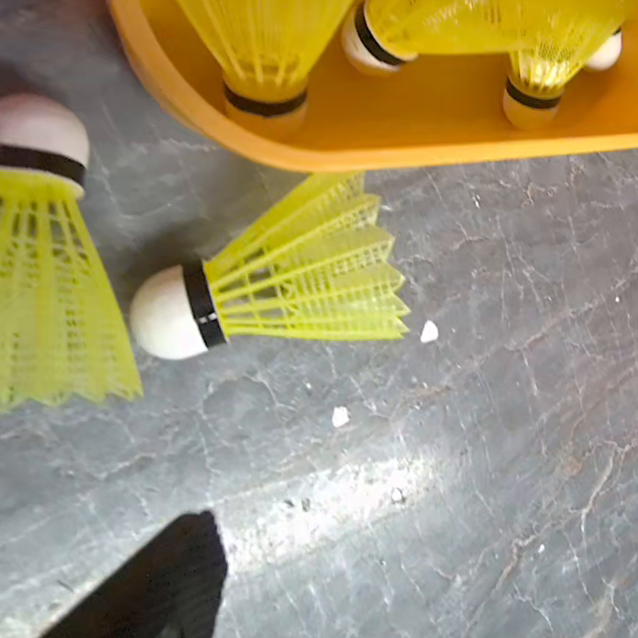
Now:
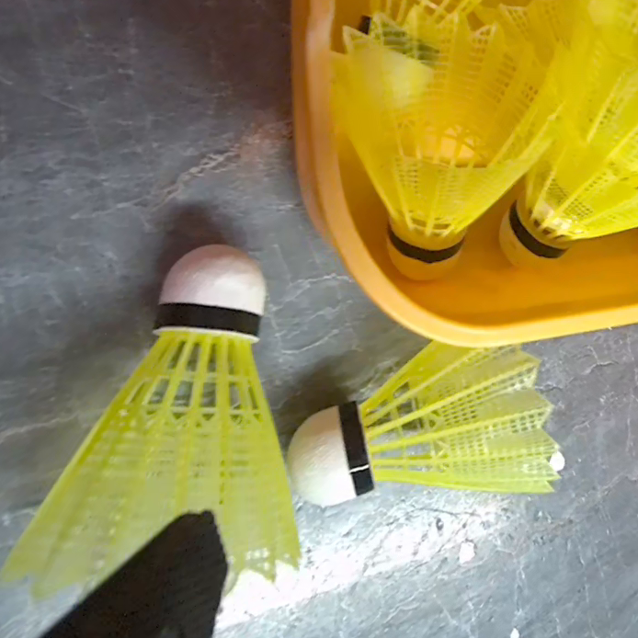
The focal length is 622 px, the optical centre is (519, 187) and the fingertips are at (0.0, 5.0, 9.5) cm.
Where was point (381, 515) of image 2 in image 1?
[245, 380]
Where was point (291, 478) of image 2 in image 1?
[130, 326]
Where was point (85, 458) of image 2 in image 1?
out of view
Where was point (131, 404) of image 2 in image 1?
out of view
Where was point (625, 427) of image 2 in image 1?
[499, 301]
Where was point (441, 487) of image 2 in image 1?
[296, 338]
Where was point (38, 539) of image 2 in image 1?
out of view
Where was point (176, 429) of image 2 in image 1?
out of view
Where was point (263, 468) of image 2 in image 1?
[90, 300]
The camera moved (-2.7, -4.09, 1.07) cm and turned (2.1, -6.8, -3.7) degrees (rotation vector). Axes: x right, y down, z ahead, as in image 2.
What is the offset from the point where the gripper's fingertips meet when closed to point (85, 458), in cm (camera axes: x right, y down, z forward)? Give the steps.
Match in image 1: out of view, so can't triangulate
Depth ≈ 14.5 cm
Right of the camera ≈ -10.2 cm
Down from the camera ≈ 5.9 cm
Offset = (right, down, depth) - fingertips = (-10.2, 5.9, 14.5) - (0.0, 5.0, 9.5) = (-10.2, 0.9, 5.0) cm
Between the fingers? no
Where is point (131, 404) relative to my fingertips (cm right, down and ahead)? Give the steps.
Match in image 1: out of view, so can't triangulate
Depth ≈ 15.1 cm
Right of the camera ≈ -9.4 cm
Down from the camera ≈ 4.9 cm
Offset = (right, down, depth) - fingertips = (-9.4, 4.9, 15.1) - (0.0, 5.0, 9.5) = (-9.4, -0.1, 5.6) cm
Between the fingers? no
